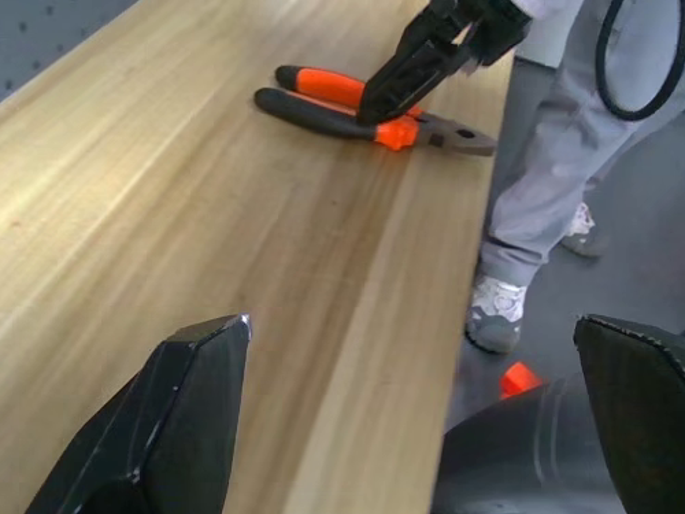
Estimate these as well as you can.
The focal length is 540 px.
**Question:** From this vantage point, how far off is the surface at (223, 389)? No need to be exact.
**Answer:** Roughly 9 centimetres

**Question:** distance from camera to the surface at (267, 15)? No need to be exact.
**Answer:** Roughly 48 centimetres

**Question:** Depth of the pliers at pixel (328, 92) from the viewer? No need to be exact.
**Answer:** Roughly 38 centimetres

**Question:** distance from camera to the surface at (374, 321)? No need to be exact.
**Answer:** Roughly 29 centimetres

